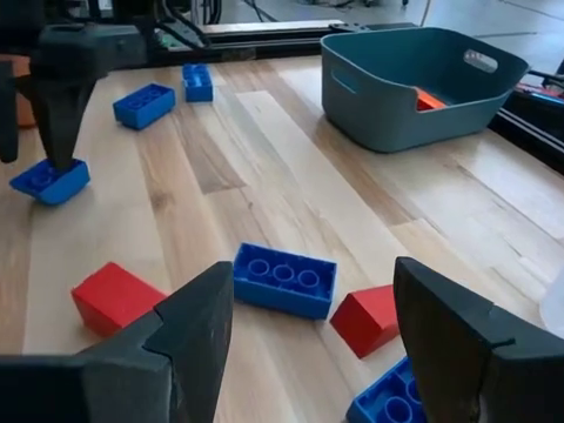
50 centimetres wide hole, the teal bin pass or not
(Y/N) Y
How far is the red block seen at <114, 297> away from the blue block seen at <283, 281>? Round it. about 10 centimetres
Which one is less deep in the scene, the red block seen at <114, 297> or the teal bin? the red block
